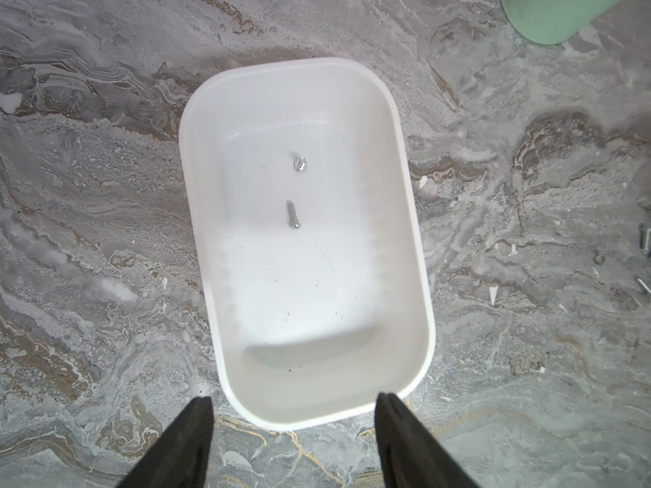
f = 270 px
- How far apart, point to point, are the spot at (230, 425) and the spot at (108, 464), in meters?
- 0.106 meters
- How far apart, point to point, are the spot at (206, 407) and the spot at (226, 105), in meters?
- 0.196 meters
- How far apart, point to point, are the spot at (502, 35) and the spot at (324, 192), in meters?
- 0.248 meters
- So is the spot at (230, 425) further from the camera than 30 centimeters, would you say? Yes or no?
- no
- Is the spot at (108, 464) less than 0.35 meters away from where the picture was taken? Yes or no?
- yes
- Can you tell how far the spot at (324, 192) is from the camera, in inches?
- 10.3 inches
